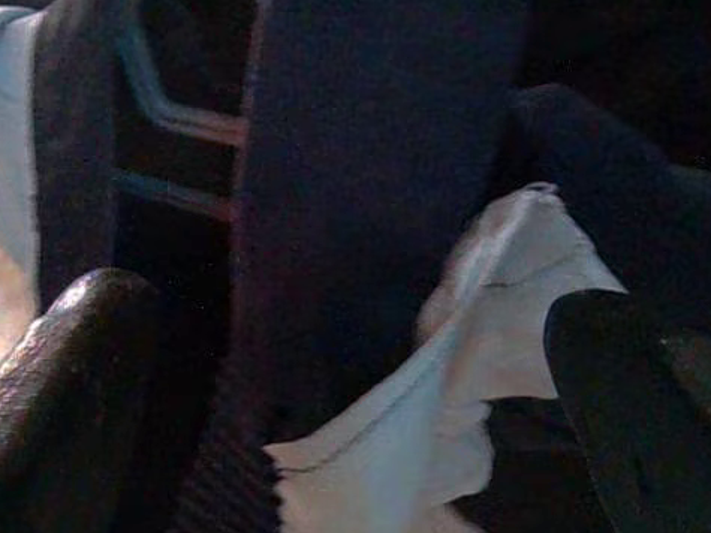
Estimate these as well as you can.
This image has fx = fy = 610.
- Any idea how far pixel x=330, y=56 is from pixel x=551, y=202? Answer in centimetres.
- Around 4.4 cm
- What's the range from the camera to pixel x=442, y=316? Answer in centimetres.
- Around 10.3 cm
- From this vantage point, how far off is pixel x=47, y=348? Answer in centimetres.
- Around 6.9 cm
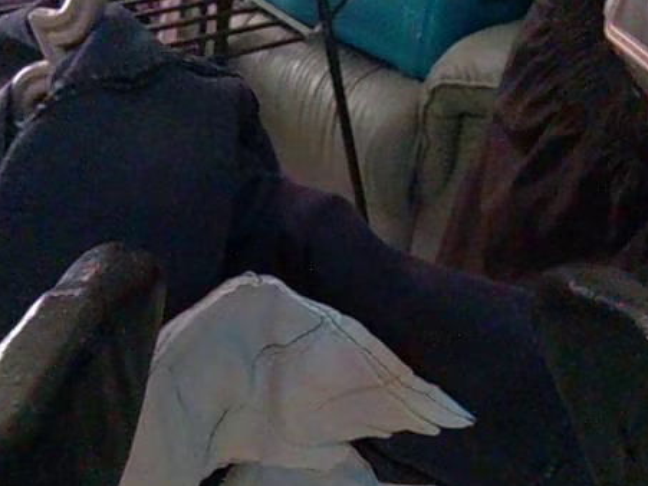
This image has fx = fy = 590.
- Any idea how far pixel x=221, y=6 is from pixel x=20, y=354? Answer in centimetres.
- Around 105.8 cm
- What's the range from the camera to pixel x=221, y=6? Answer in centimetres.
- Around 102.3 cm
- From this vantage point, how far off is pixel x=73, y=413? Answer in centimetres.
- Around 6.5 cm
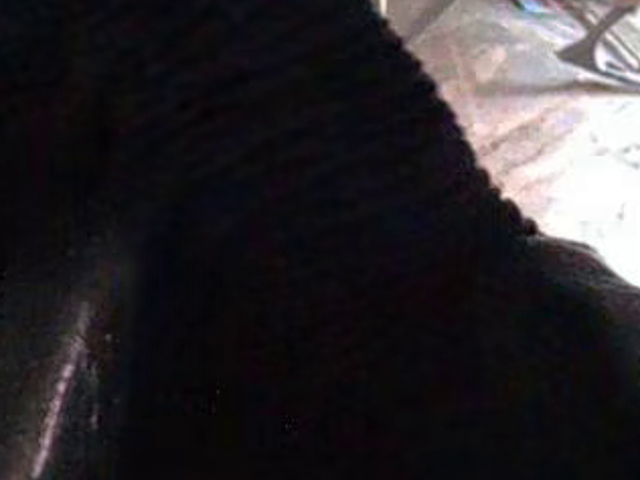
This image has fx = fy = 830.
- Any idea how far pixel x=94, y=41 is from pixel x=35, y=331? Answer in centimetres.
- Around 3.8 cm
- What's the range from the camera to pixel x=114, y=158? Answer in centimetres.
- Around 8.9 cm
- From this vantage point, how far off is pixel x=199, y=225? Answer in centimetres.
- Around 8.7 cm
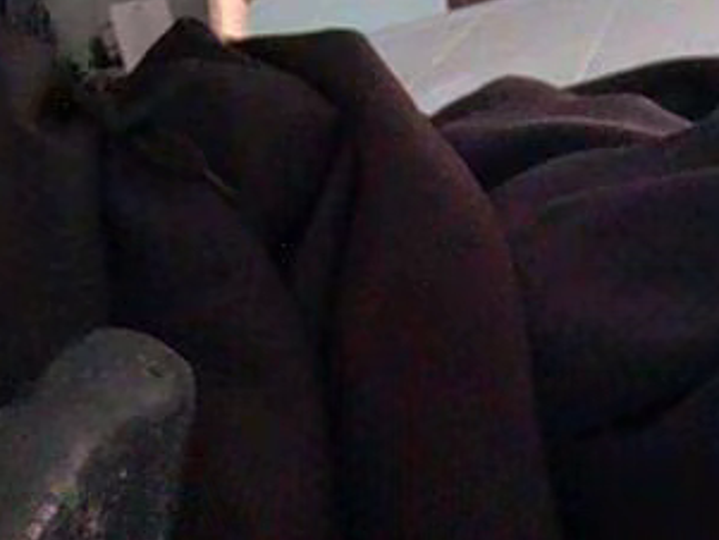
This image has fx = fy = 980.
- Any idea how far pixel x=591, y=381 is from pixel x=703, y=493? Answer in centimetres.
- Around 2.8 cm
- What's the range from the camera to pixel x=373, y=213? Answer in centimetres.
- Around 18.5 cm
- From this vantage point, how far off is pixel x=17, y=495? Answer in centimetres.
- Around 7.0 cm
